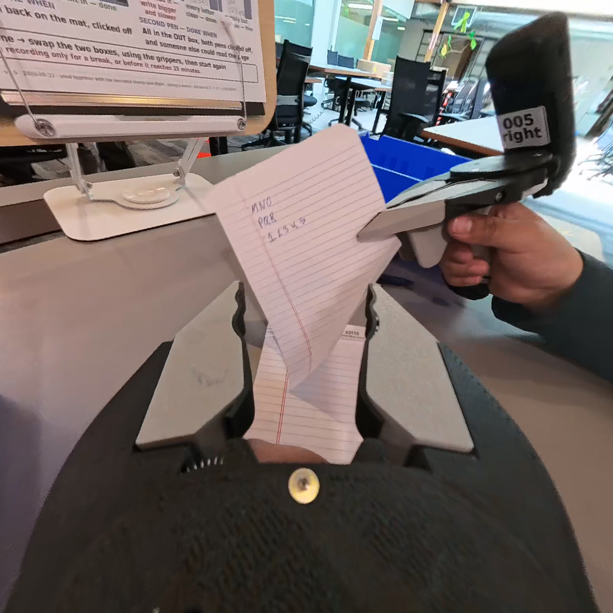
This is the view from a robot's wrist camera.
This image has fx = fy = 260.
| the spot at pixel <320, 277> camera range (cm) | 21 |
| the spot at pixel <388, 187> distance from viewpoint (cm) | 34 |
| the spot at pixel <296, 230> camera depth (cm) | 20 |
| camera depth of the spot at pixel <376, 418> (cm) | 7 |
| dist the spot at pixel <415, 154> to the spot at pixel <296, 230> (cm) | 41 |
